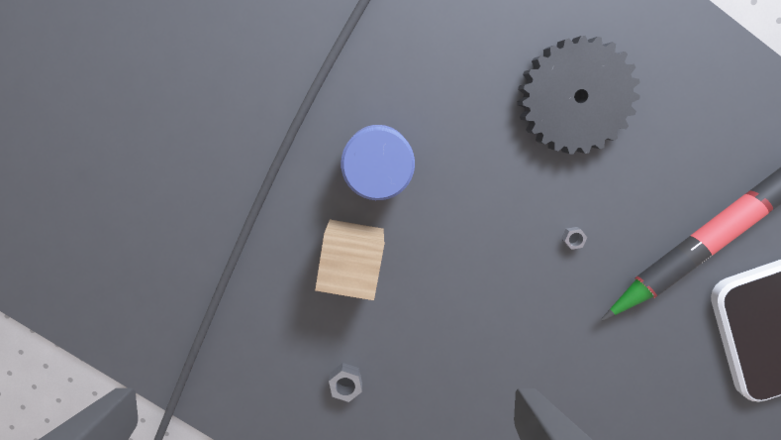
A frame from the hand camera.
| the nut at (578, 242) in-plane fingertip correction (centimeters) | right 11.6; up 0.0 |
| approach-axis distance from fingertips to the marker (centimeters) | 12.8 |
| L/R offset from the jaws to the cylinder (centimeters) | right 1.4 |
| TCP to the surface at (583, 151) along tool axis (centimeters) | 13.0 |
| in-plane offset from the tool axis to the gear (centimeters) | right 11.4; up 7.5 |
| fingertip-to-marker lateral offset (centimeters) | right 17.1 |
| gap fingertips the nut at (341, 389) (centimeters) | 16.2 |
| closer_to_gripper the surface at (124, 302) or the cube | cube |
